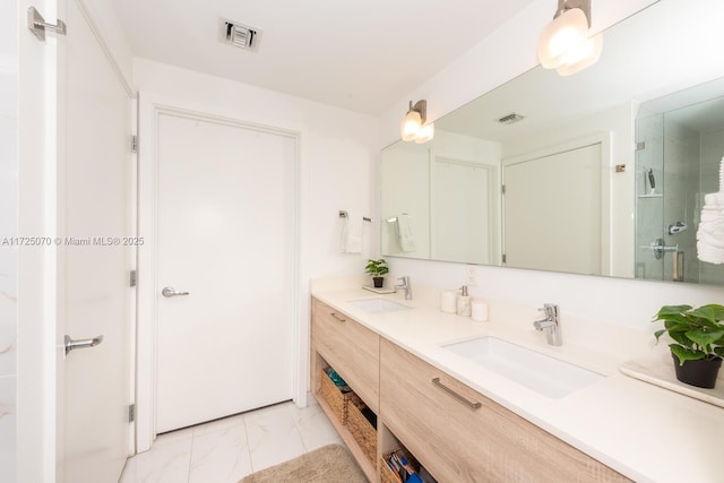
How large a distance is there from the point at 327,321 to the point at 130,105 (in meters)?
1.69

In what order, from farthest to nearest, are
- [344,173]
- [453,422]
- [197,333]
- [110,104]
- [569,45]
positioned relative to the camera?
[344,173], [197,333], [110,104], [569,45], [453,422]

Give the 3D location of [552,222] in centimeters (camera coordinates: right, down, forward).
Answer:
(81, -8, 122)

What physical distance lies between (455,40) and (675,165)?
1.14 meters

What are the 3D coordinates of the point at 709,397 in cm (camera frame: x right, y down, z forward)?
(85, 38, 69)

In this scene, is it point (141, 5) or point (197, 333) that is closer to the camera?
point (141, 5)

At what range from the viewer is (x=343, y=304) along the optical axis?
5.62 ft

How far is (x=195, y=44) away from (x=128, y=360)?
1788 mm

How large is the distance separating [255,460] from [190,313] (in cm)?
95

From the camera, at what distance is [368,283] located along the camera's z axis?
2.36 m

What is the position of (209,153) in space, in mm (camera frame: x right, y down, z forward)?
(-1002, -581, 1877)

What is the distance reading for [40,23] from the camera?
0.76 m

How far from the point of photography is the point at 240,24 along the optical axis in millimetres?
1407

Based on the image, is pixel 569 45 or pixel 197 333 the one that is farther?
pixel 197 333

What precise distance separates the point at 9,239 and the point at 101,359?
71cm

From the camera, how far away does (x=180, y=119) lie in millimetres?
1799

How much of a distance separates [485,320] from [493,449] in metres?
0.72

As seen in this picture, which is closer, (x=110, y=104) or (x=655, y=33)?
(x=655, y=33)

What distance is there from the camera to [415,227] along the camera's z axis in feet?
6.70

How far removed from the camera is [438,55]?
1629 mm

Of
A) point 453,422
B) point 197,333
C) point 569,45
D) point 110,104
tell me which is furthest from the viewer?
point 197,333

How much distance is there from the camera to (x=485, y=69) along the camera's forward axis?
1.49 m

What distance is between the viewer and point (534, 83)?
4.15 feet
